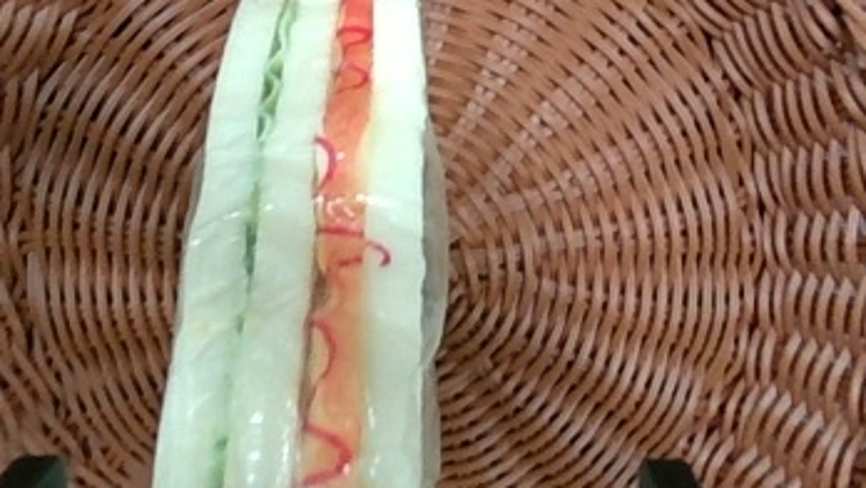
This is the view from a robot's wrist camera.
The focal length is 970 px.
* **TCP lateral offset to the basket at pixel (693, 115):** right: 8.7 centimetres
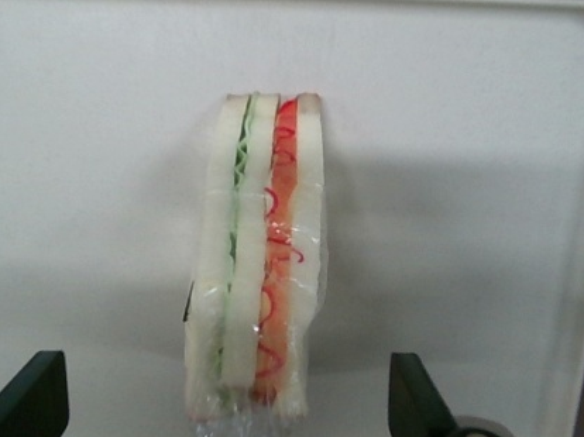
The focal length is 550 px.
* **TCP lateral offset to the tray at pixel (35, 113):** left: 10.6 centimetres
